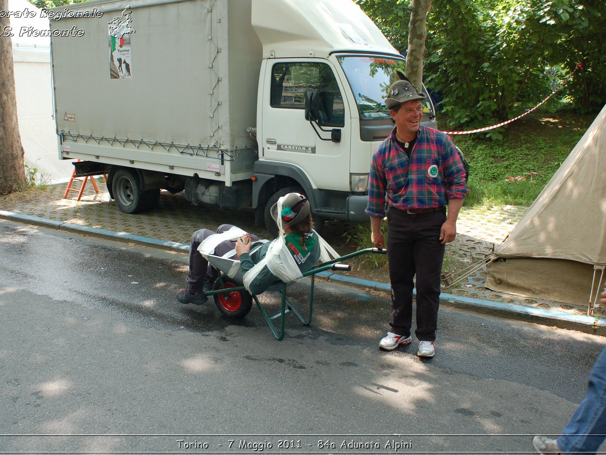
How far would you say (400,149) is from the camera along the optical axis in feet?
13.3

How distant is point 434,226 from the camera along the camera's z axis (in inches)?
159

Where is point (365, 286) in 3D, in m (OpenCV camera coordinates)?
(0.69, 0.65, 6.00)

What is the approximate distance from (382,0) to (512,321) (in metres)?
10.7

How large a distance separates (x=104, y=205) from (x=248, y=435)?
801 centimetres

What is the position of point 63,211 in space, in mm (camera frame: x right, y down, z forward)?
(-4331, -290, 9723)

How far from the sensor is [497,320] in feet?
16.8

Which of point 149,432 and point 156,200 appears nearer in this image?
point 149,432

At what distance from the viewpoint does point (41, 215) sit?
940cm

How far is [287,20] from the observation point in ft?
22.1

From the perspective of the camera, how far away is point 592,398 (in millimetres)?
2608

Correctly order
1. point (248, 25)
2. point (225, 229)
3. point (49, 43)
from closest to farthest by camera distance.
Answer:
point (225, 229), point (248, 25), point (49, 43)

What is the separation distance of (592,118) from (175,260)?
11.3 m

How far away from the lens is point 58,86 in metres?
9.66

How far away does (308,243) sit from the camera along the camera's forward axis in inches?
175

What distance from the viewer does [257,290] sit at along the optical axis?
14.2 ft

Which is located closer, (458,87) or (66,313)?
(66,313)

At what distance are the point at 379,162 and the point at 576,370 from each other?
7.14 feet

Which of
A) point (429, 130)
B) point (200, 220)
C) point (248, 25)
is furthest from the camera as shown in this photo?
point (200, 220)

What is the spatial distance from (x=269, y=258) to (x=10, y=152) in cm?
901

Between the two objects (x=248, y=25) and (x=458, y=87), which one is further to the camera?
(x=458, y=87)

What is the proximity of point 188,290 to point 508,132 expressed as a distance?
422 inches

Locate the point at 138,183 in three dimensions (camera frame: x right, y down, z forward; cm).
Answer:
(-278, -75, 910)
